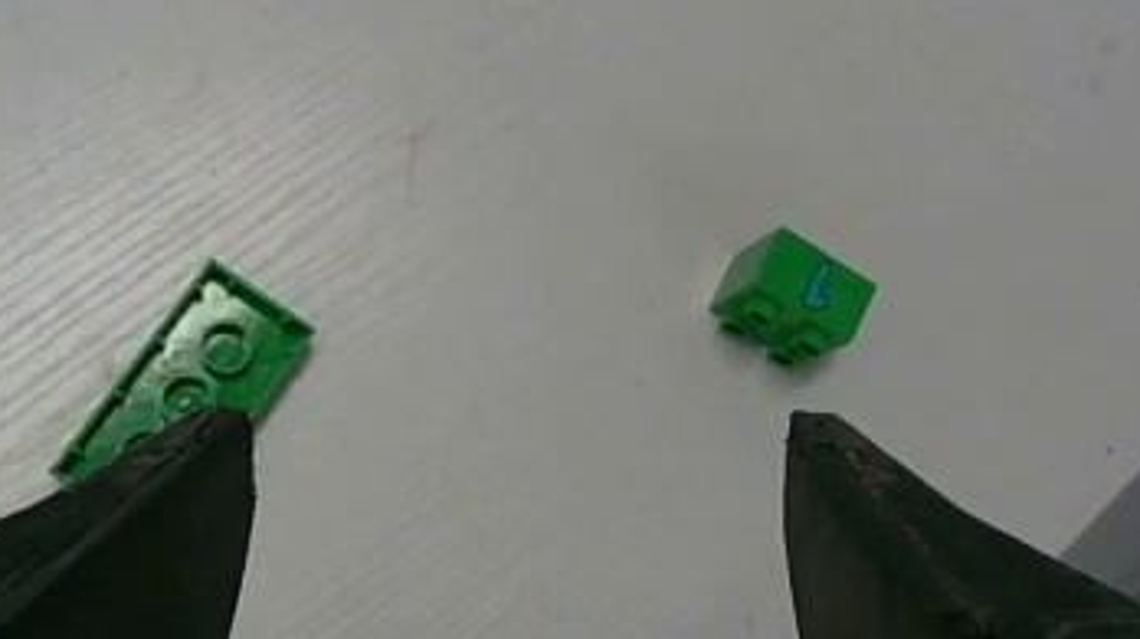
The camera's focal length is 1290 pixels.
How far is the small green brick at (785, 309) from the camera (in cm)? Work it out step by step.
True size ≈ 3.1 cm
Edges: (763, 346), (821, 254)
Size in the image = √((821 − 763)² + (346 − 254)²) = 109 px
Depth = focal length × true size ÷ size in the image = 1290 × 3.1 ÷ 109 = 36.7 cm
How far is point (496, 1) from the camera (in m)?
0.369
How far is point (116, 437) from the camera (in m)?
0.308
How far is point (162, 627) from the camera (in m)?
0.118
